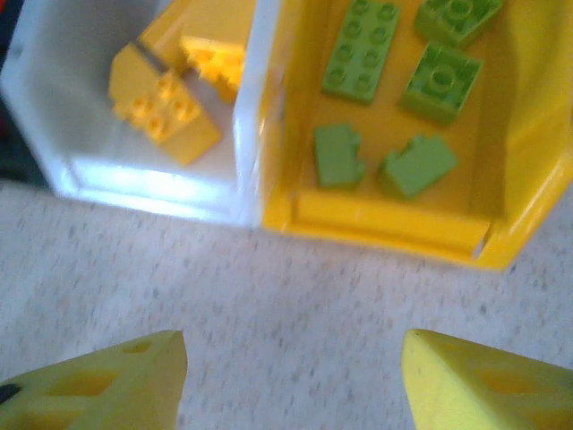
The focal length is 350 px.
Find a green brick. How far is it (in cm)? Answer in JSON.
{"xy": [371, 21], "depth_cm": 20.8}
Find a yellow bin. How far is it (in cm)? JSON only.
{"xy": [510, 136], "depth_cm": 16.3}
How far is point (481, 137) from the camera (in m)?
0.197
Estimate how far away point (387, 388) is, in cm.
19.1
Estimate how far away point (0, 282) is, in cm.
22.8
